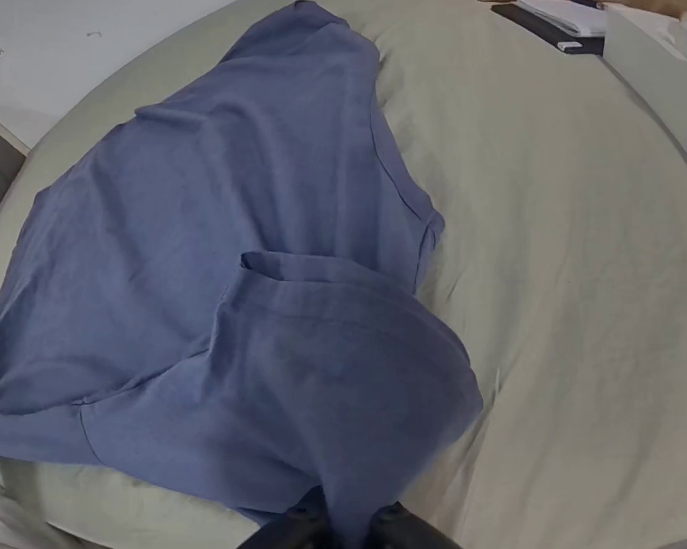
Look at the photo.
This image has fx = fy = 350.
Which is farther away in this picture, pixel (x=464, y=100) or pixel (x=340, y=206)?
Pixel (x=464, y=100)
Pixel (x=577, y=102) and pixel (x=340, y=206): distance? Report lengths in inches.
8.8 inches
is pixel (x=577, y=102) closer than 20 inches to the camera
Yes
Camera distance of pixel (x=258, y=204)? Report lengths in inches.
9.9 inches
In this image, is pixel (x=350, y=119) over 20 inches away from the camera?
No
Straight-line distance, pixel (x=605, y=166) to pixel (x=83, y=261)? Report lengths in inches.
18.6 inches
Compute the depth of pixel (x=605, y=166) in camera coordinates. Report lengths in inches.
7.9 inches
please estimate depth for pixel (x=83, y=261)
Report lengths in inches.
12.3 inches
